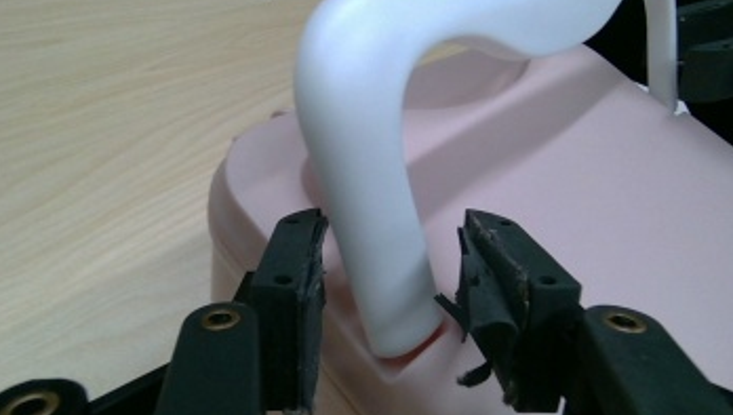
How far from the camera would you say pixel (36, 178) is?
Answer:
about 10.5 inches
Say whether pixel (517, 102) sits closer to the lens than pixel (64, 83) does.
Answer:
yes
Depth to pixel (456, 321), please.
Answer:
about 3.7 inches
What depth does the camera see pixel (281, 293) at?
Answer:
about 2.8 inches
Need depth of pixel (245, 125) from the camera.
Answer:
about 13.7 inches
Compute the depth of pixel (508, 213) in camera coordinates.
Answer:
about 5.8 inches
